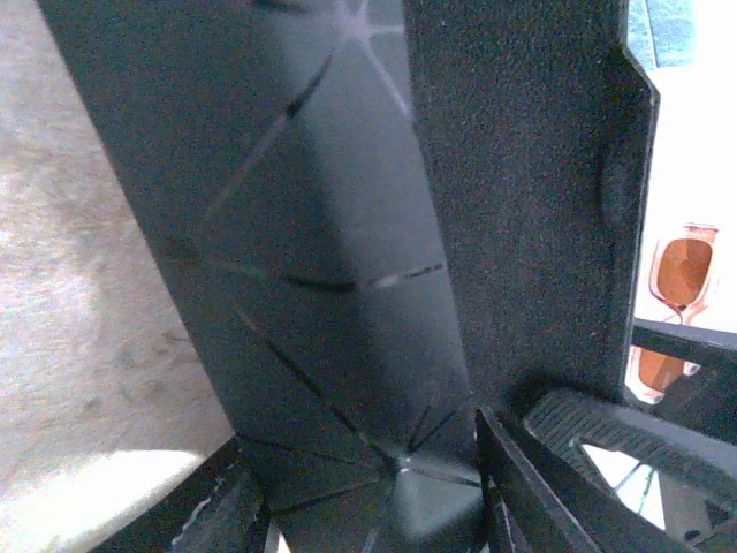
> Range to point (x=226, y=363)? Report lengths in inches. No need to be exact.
roughly 3 in
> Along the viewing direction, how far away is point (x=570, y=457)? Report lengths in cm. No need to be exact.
roughly 14 cm
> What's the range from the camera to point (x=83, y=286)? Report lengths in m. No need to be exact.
roughly 0.07 m
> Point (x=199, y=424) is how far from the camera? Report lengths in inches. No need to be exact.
roughly 3 in
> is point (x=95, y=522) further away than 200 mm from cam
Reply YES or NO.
NO
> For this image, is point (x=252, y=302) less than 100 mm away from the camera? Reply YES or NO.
YES
